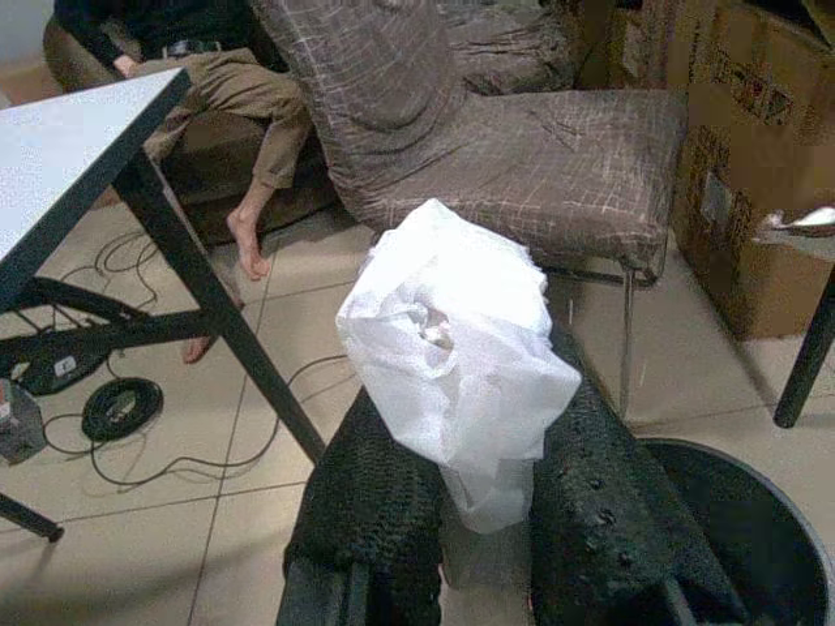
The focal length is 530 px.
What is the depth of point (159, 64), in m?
1.233
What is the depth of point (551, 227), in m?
0.652
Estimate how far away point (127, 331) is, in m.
0.559
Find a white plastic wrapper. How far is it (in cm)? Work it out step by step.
Pixel: (445, 322)
Edges: (398, 228), (532, 471)
Span in the image = √((532 − 398)² + (471 − 228)²) = 277 px
Physical span ≈ 3.8 cm
Depth = focal length × physical span / span in the image = 530 × 3.8 / 277 = 7.3 cm
